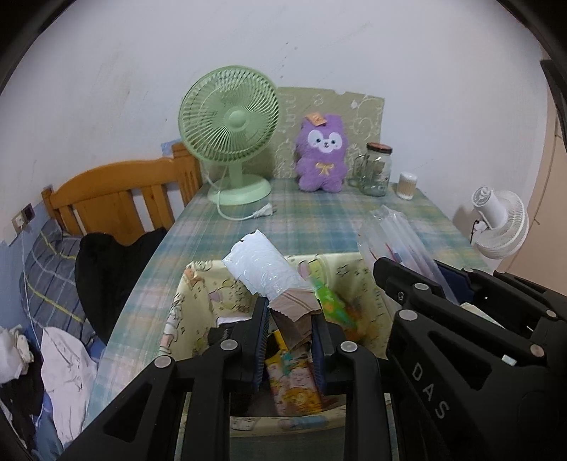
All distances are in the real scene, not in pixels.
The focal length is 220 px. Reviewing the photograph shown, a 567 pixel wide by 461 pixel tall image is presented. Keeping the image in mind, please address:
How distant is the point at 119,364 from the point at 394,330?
0.310m

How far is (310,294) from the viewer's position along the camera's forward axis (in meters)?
0.116

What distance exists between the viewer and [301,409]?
128mm

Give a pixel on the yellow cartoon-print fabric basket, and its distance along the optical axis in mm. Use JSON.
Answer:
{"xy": [198, 280], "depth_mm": 208}

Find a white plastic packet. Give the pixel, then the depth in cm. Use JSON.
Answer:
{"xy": [262, 266], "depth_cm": 12.9}

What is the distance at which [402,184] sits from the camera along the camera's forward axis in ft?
1.783

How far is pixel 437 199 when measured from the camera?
683 millimetres

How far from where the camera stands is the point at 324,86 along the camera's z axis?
0.475 metres

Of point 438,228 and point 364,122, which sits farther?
point 364,122

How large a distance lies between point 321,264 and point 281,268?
9.6 cm

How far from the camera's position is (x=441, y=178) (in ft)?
2.066

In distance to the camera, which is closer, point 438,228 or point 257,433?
point 257,433

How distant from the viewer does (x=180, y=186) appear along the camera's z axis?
2.013 ft

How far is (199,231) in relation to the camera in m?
0.427

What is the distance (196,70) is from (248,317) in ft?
2.095

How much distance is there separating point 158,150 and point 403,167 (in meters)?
0.803

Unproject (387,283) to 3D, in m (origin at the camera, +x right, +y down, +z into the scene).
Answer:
(0.056, 0.019, 0.110)

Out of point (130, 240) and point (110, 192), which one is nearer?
point (110, 192)

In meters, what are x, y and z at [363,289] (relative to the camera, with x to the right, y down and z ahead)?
(0.083, 0.044, 0.220)
